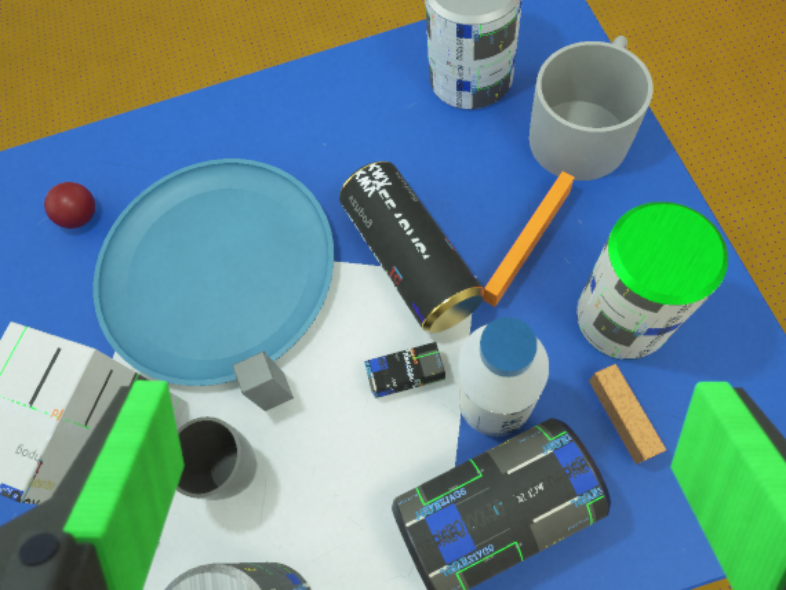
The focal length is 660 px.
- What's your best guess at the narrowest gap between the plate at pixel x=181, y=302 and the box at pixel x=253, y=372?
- 0.5cm.
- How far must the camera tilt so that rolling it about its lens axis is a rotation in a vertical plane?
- 68 deg.
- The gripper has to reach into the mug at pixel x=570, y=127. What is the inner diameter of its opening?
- 7.7cm.
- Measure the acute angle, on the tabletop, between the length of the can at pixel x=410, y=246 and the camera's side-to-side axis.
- 59 deg.
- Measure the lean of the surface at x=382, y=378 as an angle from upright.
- 89 deg.
